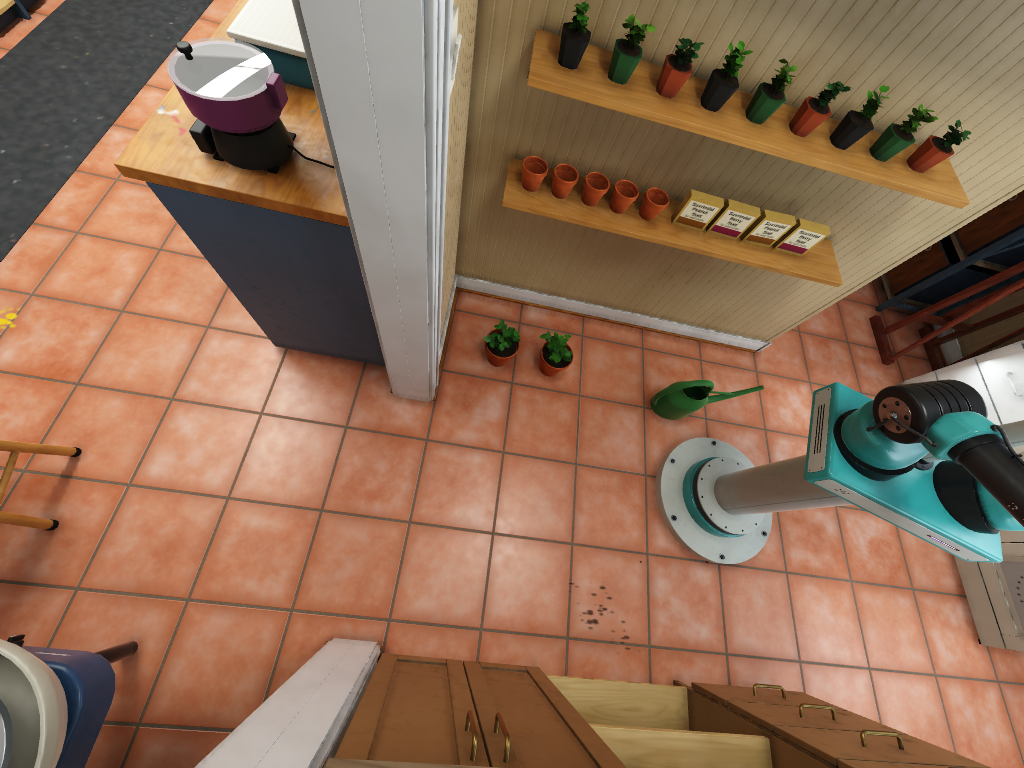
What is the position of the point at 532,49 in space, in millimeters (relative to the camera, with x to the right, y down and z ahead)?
(52, -855, 997)

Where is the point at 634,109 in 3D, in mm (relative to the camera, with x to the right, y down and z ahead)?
(287, -642, 912)

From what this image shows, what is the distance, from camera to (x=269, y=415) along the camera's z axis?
154.6 centimetres

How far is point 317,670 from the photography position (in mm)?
991

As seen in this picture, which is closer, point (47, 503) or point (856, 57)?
point (856, 57)

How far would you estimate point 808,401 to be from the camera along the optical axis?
6.827 ft

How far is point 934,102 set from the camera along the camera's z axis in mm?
1001

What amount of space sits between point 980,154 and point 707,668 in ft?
6.150

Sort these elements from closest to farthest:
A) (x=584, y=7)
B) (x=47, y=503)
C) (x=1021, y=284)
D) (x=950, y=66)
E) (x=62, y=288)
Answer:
(x=584, y=7), (x=950, y=66), (x=47, y=503), (x=62, y=288), (x=1021, y=284)

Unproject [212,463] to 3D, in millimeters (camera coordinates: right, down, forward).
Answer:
(-1109, 294, 1444)

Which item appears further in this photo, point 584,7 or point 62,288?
point 62,288

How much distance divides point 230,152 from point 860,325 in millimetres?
3146

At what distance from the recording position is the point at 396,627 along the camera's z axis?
4.464 feet

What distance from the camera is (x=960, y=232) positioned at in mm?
2099

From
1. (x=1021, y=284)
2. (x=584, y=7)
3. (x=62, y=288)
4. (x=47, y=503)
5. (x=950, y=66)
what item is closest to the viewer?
(x=584, y=7)

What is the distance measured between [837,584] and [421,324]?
209.1 cm

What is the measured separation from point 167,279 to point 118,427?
0.656m

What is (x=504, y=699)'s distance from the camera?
1014 millimetres

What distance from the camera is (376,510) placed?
148.8 cm

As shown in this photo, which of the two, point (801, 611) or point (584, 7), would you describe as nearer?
point (584, 7)

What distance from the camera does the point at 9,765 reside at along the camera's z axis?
0.785 m

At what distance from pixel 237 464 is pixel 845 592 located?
2583 mm

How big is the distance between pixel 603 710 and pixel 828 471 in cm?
105.5
